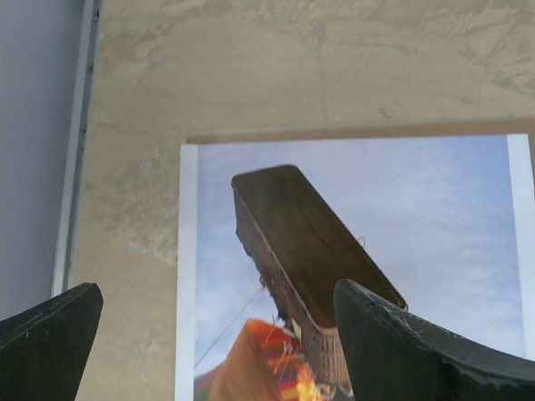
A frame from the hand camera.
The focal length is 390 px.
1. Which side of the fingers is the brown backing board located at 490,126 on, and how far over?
Estimate: 0.226 m to the right.
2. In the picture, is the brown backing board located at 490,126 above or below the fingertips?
The brown backing board located at 490,126 appears above the fingertips in the picture.
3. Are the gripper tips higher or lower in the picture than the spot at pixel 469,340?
In the picture, the gripper tips appear higher than the spot at pixel 469,340.
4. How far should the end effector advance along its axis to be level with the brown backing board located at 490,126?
0.204 m along the approach axis.
